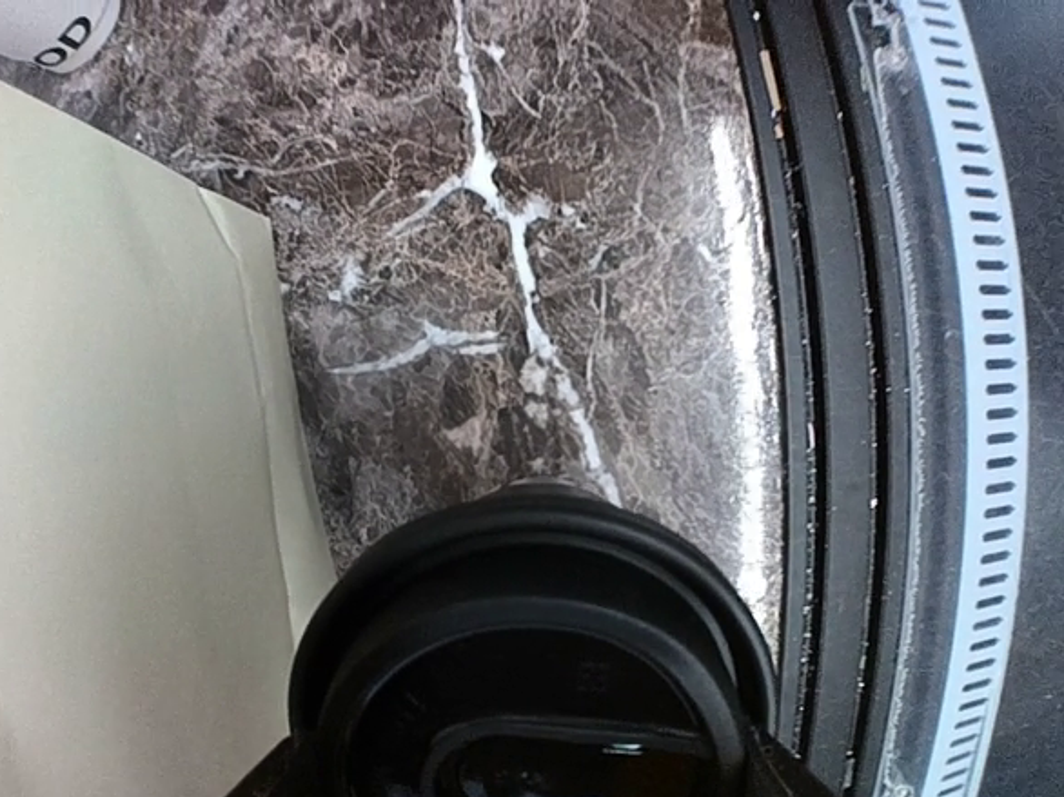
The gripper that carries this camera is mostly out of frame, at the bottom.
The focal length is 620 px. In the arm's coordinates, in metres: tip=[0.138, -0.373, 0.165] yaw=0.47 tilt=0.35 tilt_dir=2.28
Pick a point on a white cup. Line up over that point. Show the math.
White cup: at (57, 35)
Going straight down, the gripper lands at: (526, 768)
Error right in the image ≈ -0.243 m
Error up in the image ≈ 0.256 m
Image right, in the arm's axes = (cos(yaw), sin(yaw)) = (cos(0.47), sin(0.47)) = (0.892, 0.453)
Image up, in the arm's axes = (-sin(yaw), cos(yaw)) = (-0.453, 0.892)
Move = error right * image right + error up * image up = -0.243 * (0.892, 0.453) + 0.256 * (-0.453, 0.892) = (-0.333, 0.118) m
New position = tip + move = (0.138, -0.373) + (-0.333, 0.118) = (-0.195, -0.255) m
Distance to move = sqrt((-0.333)^2 + 0.118^2) = 0.353 m
Lined up to begin with (within 0.02 m)? 0.353 >= 0.02, so no
